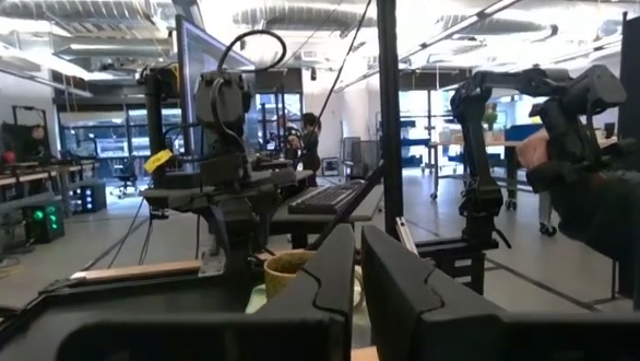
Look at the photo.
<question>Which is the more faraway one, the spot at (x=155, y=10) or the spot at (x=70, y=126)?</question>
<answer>spot at (x=70, y=126)</answer>
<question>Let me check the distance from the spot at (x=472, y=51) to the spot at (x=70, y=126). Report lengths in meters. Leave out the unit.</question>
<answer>5.48</answer>
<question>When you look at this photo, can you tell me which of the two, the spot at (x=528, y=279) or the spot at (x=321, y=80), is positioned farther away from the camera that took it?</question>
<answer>spot at (x=321, y=80)</answer>
